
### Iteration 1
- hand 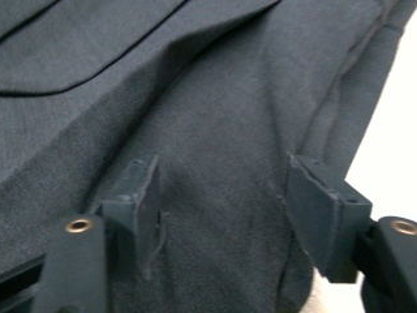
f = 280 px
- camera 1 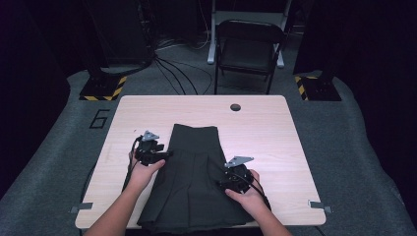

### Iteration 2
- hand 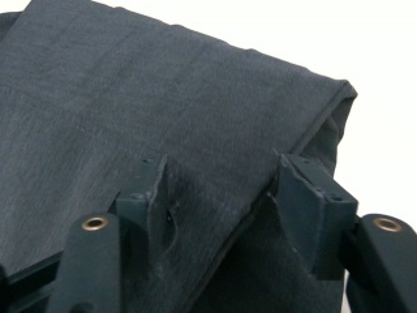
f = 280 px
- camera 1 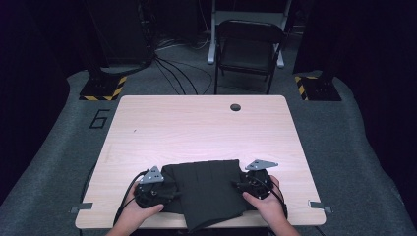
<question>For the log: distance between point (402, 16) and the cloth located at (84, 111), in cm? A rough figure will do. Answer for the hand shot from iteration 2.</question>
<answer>It comes to 24 cm.</answer>
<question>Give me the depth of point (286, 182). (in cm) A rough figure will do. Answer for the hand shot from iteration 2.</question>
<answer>It's about 10 cm away.</answer>
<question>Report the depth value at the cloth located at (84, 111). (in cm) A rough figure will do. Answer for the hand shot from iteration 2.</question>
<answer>Estimated at 18 cm.</answer>
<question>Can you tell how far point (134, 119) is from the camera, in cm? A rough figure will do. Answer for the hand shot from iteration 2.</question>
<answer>Close to 17 cm.</answer>
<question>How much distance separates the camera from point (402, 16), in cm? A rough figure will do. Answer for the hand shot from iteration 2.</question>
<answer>22 cm.</answer>
